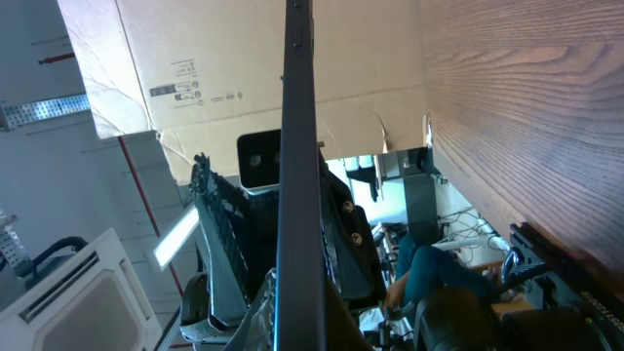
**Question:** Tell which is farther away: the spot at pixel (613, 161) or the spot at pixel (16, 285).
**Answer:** the spot at pixel (16, 285)

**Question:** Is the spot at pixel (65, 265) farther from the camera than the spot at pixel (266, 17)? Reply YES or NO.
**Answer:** YES

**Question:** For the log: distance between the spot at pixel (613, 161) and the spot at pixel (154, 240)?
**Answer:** about 3.43 m

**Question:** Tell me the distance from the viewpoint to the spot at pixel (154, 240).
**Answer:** about 3.11 m

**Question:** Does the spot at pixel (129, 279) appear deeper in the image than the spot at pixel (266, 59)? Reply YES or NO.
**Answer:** YES

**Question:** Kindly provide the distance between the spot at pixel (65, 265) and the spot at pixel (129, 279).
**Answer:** about 0.57 m

